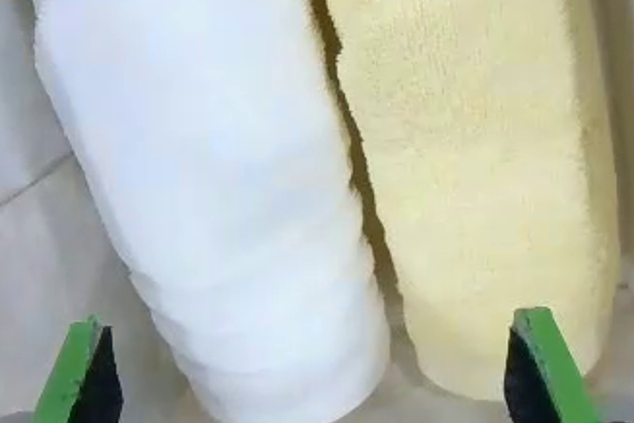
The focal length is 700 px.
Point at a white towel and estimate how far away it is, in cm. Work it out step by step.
Location: (196, 129)
Endpoints: (78, 161), (336, 105)
Size in the image = sqrt((336 - 78)^2 + (161 - 105)^2) = 264 px
Real size: about 8.3 cm
Distance from the camera = focal length * real size / size in the image = 700 * 8.3 / 264 = 22.0 cm
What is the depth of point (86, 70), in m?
0.194
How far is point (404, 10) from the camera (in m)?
0.180
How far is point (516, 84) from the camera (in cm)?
18.5
